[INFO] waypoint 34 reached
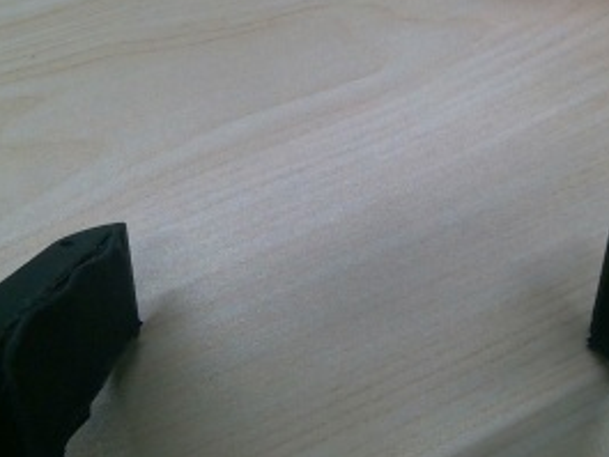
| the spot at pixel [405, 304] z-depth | 0.10 m |
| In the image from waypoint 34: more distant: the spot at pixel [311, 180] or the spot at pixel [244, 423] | the spot at pixel [311, 180] |
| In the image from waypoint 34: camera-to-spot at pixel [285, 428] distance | 0.09 m |
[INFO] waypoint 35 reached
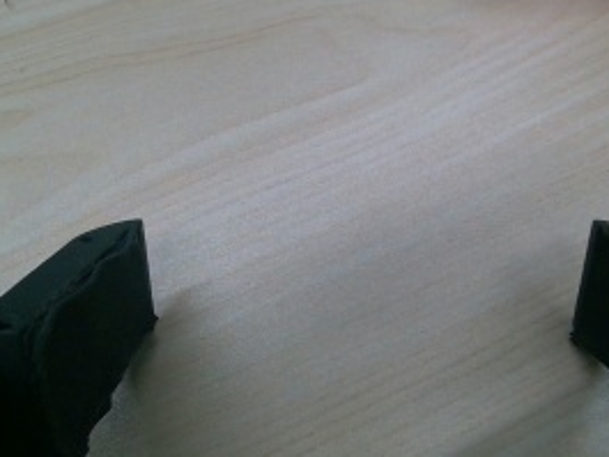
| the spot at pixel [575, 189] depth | 0.11 m |
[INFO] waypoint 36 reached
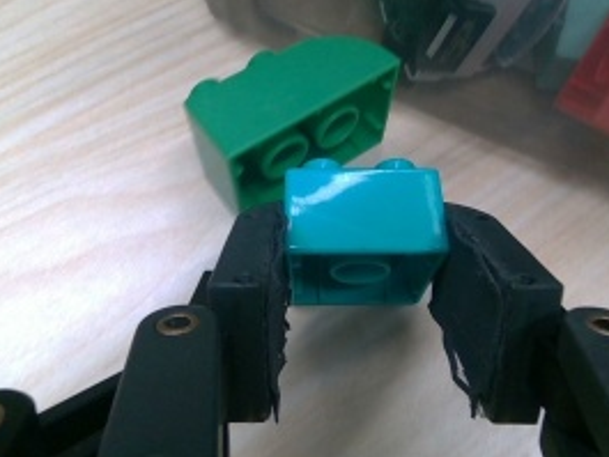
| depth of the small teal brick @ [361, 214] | 0.09 m |
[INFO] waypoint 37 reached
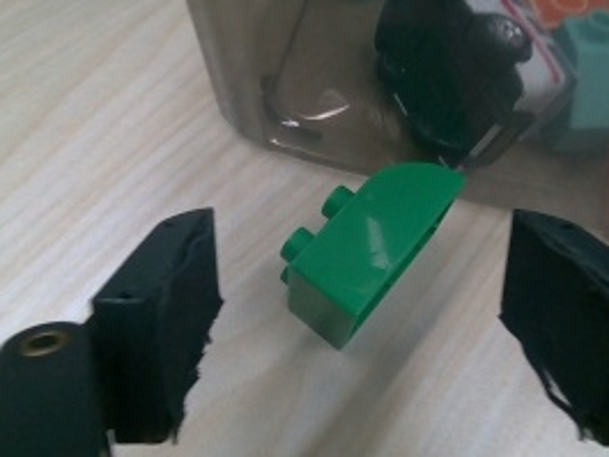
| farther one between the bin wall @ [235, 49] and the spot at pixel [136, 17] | the spot at pixel [136, 17] |
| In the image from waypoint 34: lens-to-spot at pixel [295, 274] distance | 0.10 m |
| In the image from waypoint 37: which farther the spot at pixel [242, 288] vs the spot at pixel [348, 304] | the spot at pixel [242, 288] |
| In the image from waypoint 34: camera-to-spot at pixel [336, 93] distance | 0.13 m |
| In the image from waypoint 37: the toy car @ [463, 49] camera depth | 0.14 m |
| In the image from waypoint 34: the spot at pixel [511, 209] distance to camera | 0.11 m |
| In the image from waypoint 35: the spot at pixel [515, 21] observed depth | 0.14 m |
